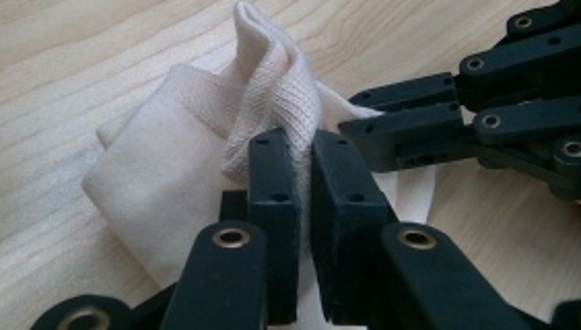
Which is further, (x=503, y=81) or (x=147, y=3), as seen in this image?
(x=147, y=3)

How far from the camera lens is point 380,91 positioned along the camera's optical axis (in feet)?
0.523

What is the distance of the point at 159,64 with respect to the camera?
165mm

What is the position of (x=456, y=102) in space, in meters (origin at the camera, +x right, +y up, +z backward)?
(0.055, 0.021, -0.154)

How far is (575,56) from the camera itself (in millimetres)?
143

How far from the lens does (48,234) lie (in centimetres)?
12.7

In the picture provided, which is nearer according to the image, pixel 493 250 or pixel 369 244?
pixel 369 244

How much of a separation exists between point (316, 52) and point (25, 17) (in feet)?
0.379

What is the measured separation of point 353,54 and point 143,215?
5.32 inches

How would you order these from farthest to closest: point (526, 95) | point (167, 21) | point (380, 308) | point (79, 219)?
point (167, 21)
point (526, 95)
point (79, 219)
point (380, 308)

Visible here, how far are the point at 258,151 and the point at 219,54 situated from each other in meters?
0.104

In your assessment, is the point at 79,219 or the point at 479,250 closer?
the point at 79,219

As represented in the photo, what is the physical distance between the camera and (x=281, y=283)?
76 millimetres

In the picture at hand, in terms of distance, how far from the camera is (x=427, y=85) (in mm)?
154

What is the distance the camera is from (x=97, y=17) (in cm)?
16.5

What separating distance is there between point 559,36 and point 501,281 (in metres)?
0.090

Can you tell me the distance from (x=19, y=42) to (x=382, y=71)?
147 millimetres

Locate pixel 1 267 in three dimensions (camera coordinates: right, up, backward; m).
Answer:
(-0.081, -0.029, -0.120)

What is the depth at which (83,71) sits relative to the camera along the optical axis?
15.3cm

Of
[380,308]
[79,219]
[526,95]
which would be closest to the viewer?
[380,308]

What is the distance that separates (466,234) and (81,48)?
0.162 metres

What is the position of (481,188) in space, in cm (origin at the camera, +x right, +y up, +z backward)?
(7.8, -1.0, -19.3)

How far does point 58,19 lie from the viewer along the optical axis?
0.158 meters
